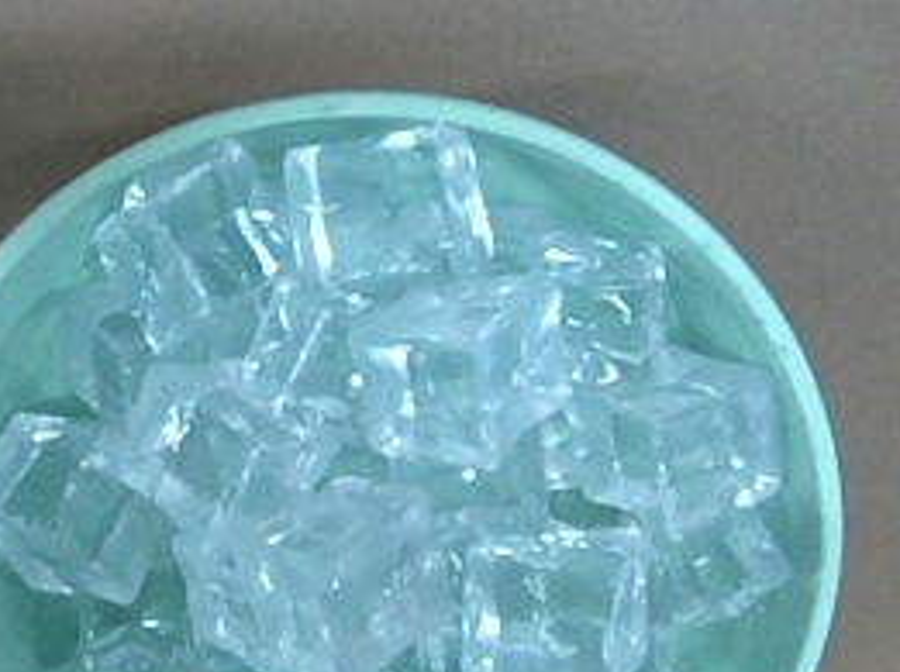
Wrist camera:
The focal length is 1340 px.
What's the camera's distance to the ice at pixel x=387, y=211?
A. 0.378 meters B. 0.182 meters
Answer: B. 0.182 meters
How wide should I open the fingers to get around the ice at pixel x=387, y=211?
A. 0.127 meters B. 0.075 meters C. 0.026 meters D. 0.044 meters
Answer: C. 0.026 meters
